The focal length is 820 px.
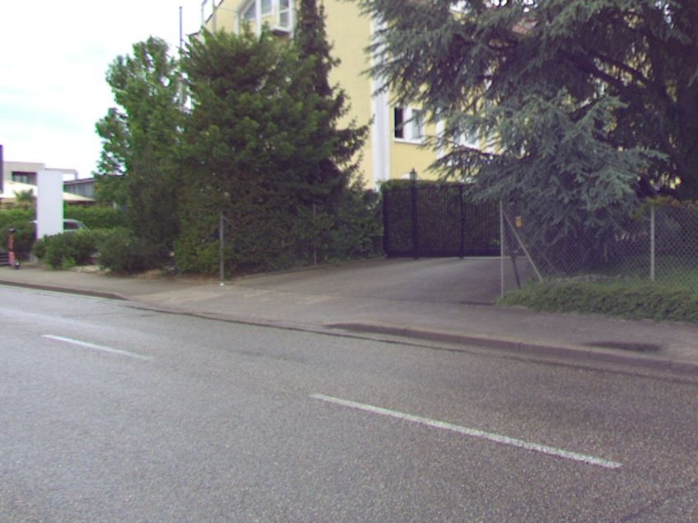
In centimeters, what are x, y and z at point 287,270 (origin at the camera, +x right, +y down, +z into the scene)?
(-140, 19, 2048)

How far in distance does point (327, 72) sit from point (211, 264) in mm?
6379

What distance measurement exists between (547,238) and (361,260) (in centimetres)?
870

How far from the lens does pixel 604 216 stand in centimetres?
1262

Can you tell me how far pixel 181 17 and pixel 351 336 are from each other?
593 inches

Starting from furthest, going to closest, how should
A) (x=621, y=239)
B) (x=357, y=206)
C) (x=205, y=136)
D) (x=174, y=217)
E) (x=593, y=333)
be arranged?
(x=357, y=206)
(x=174, y=217)
(x=205, y=136)
(x=621, y=239)
(x=593, y=333)

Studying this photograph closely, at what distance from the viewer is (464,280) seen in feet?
54.0

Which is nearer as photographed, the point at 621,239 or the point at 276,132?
the point at 621,239

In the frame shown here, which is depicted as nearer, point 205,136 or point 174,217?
point 205,136

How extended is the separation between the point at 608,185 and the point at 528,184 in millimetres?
3042

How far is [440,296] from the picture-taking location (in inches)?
581

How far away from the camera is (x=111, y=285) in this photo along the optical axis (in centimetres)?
2133

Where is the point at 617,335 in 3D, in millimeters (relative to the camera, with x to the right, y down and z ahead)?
(3334, 920, 9914)

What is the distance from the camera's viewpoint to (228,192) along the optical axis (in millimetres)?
19328

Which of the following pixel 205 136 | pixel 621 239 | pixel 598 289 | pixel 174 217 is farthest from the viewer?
pixel 174 217

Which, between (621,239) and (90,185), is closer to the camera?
(621,239)

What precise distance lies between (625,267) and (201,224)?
32.3 feet

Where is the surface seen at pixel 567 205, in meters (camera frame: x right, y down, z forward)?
(3.31, -0.82, 12.14)

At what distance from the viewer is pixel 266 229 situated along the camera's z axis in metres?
19.9

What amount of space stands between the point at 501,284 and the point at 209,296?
19.7 feet

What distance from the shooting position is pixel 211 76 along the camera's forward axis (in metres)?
19.9

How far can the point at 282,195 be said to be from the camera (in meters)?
20.1

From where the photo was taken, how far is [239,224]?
19.8 meters
